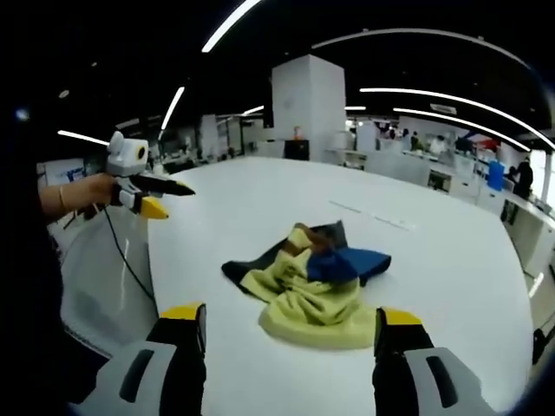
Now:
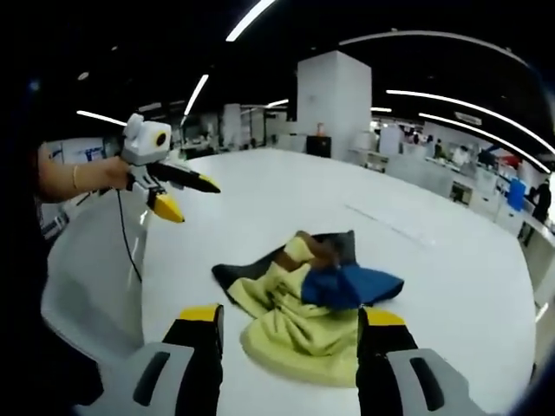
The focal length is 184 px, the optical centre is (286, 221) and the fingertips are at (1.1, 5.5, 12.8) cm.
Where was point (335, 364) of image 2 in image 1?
[346, 327]
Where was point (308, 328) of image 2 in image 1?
[318, 301]
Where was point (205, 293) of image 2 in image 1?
[217, 289]
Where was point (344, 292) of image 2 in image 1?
[342, 268]
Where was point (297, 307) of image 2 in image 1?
[305, 285]
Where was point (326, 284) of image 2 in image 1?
[326, 263]
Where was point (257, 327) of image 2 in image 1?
[274, 307]
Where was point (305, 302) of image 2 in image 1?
[311, 279]
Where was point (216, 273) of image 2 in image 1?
[226, 270]
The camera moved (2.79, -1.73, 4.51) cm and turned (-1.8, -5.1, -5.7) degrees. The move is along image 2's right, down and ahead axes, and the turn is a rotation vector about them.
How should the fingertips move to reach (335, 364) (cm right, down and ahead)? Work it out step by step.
Match in image 1: (346, 327)
Lens distortion: too large to triangulate
Depth by eye ≈ 15.5 cm
Right of the camera ≈ 5.5 cm
Down from the camera ≈ 15.9 cm
Offset = (right, down, depth) - fingertips = (5.5, 15.9, 15.5) - (1.1, 5.5, 12.8) = (4.4, 10.4, 2.7) cm
Between the fingers? no
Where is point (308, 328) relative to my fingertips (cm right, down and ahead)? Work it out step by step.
Match in image 1: (318, 301)
Lens distortion: too large to triangulate
Depth by eye ≈ 18.5 cm
Right of the camera ≈ 2.5 cm
Down from the camera ≈ 12.3 cm
Offset = (right, down, depth) - fingertips = (2.5, 12.3, 18.5) - (1.1, 5.5, 12.8) = (1.4, 6.8, 5.7) cm
Between the fingers? no
